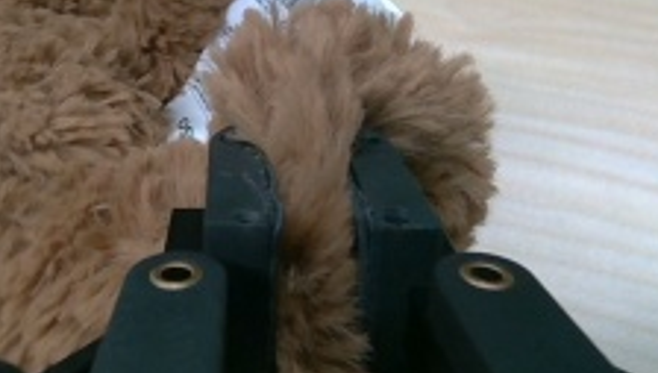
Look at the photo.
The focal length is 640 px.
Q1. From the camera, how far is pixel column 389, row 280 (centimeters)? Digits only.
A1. 8.1

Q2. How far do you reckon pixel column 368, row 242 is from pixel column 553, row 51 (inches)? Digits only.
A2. 8.5

